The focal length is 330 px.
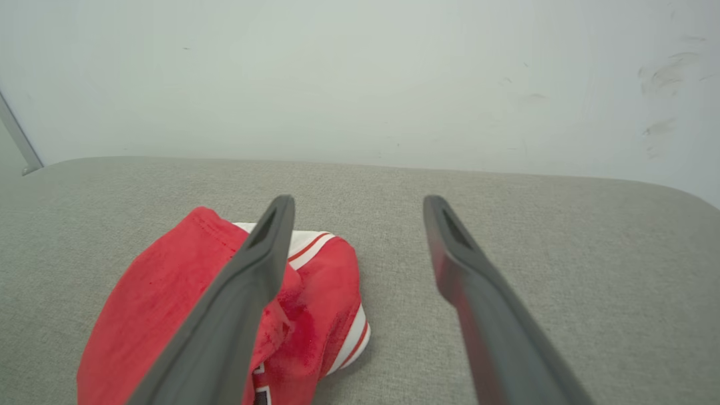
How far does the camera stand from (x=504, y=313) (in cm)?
6.9

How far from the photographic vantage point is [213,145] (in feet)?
2.368

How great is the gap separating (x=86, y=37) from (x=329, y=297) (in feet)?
2.612

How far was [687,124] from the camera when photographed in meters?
0.523

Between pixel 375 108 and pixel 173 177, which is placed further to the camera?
pixel 375 108

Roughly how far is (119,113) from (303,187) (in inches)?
23.04

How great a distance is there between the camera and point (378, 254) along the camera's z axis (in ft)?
1.062

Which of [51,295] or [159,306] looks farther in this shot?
[51,295]

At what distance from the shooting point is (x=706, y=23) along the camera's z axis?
44.3cm

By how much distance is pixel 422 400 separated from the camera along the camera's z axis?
21.8 cm

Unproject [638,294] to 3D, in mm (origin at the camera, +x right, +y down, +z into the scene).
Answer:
(239, 79, 277)

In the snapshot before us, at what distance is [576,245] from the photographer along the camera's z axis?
0.328 m

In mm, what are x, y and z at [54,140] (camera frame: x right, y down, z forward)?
(-806, -162, 815)

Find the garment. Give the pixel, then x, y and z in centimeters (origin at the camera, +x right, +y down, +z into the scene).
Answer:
(150, 309), at (-13.2, 6.8, 20.4)

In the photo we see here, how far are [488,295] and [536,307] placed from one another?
238 millimetres

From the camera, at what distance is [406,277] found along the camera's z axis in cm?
29.9

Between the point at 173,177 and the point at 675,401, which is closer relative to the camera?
the point at 675,401

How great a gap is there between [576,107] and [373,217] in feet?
1.410
